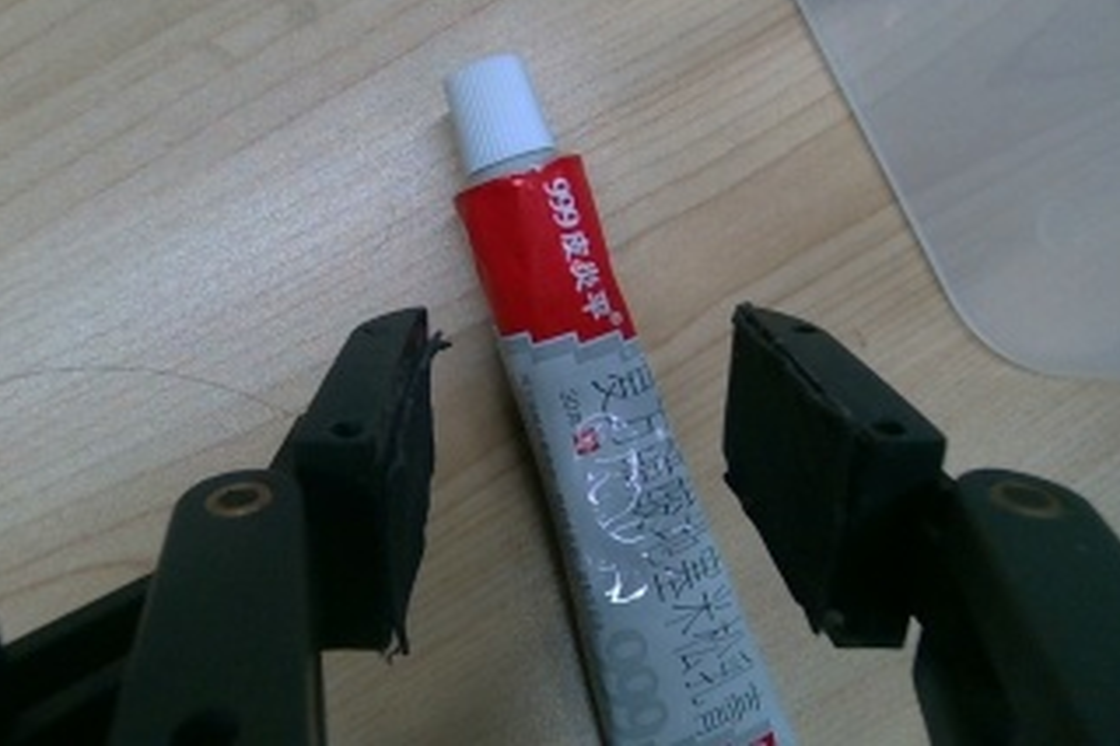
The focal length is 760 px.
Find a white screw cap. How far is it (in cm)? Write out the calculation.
Position in the image: (502, 131)
Endpoints: (455, 123), (535, 98)
Apparent span = √((535 − 455)² + (123 − 98)²) = 84 px
Physical span ≈ 1.3 cm
Depth = focal length × physical span / apparent span = 760 × 1.3 / 84 = 11.8 cm
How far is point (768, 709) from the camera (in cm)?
12.3
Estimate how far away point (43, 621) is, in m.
0.124
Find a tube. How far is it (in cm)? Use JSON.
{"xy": [677, 674], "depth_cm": 12.3}
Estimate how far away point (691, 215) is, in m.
0.138
